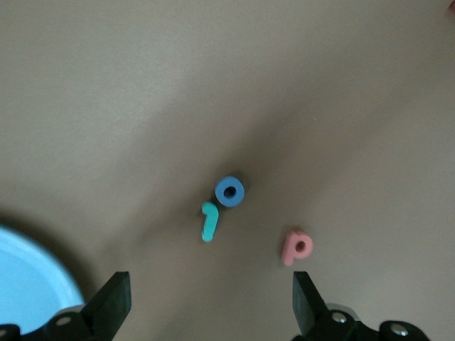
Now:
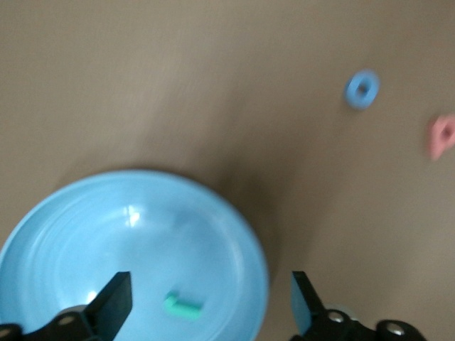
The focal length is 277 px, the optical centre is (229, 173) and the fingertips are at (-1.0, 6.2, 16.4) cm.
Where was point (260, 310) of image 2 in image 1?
out of view
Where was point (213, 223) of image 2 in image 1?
[47, 278]
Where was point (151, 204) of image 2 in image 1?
out of view
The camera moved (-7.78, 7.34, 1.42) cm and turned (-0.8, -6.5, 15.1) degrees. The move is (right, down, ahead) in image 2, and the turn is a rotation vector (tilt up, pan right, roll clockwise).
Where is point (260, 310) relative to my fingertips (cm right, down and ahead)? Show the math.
Same point in image 1: out of view, so can't triangulate
Depth ≈ 22.2 cm
Right of the camera = (x - centre x) × depth / focal length = (260 - 229) × 22.2 / 277 = 2.5 cm
Down from the camera = (y - centre y) × depth / focal length = (310 - 173) × 22.2 / 277 = 11.0 cm
From the fingertips = (right, down, depth) - fingertips = (2.5, 11.0, 22.2) - (-1.0, 6.2, 16.4) = (3.5, 4.8, 5.8) cm
Between the fingers? no
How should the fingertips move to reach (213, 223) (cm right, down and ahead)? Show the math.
Same point in image 1: (47, 278)
Lens distortion: small
Without the rotation = (47, 278) rotated by (0.8, 6.5, -15.1) degrees = (120, 305)
Shift in x = 120 - 213 = -93 px
Pixels from centre = 120 - 229 = -109 px
Depth = (focal length × move right - pixels from centre × move ahead) / shift = (277 × (-7.78) - (-109) × 1.42) / (-93) = (-2155.06 - (-154.78)) / (-93) = -2000.28 / (-93) = 21.5 cm
Right of the camera = (x - centre x) × depth / focal length = (213 - 229) × 21.5 / 277 = -1.2 cm
Down from the camera = (y - centre y) × depth / focal length = (223 - 173) × 21.5 / 277 = 3.9 cm
From the fingertips = (right, down, depth) - fingertips = (-1.2, 3.9, 21.5) - (-1.0, 6.2, 16.4) = (-0.2, -2.3, 5.1) cm
Between the fingers? no
